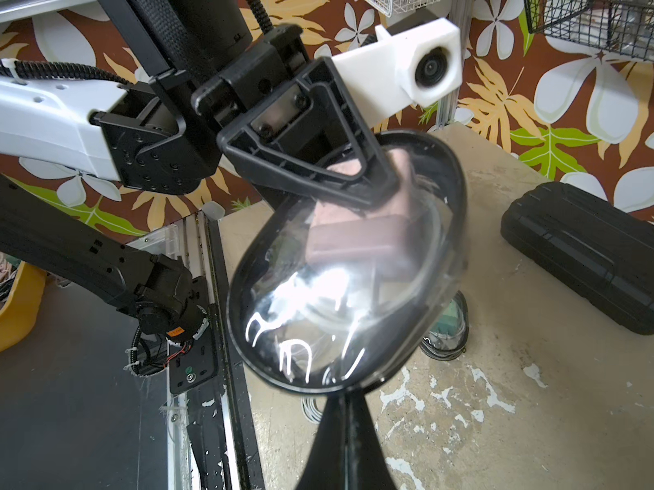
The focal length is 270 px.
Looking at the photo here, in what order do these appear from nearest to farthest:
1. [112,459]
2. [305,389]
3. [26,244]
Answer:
[305,389], [26,244], [112,459]

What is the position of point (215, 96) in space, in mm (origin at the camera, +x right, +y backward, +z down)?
(-53, -133, -66)

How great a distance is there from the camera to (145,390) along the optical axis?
0.452 metres

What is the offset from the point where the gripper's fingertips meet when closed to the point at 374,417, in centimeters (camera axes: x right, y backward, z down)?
(5.9, -27.6, 16.8)

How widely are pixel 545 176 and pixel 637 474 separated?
51.3 cm

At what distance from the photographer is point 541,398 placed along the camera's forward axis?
344mm

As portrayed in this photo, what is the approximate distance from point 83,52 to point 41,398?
1.708ft

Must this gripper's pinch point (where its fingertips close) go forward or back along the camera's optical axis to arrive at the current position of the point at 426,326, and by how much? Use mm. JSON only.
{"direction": "back", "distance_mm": 18}

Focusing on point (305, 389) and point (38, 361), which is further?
point (38, 361)

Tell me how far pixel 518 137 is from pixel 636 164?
0.228 metres

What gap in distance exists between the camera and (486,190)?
58.3 cm

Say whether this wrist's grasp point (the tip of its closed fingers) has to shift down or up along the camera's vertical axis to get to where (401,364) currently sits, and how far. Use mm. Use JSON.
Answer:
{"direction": "up", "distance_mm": 18}

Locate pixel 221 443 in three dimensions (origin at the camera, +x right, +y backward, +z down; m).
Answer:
(-0.144, -0.389, 0.255)

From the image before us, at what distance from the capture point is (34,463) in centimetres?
41.8

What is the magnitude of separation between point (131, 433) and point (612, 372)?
0.676m

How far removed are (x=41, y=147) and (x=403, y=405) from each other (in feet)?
1.456

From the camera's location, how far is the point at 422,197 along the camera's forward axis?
9.5cm

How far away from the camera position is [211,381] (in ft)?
1.454

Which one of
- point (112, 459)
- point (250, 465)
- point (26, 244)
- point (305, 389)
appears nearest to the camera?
point (305, 389)

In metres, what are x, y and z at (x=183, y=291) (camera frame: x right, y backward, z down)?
(-0.215, -0.428, 0.065)

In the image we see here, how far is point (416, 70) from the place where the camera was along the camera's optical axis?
0.154m

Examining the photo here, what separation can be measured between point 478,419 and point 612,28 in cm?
46.7

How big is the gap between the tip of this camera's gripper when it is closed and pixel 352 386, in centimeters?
2.2

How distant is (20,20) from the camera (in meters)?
0.413

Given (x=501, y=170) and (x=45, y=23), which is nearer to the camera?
(x=45, y=23)

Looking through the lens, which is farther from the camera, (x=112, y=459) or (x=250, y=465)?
(x=112, y=459)

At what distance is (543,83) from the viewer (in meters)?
0.528
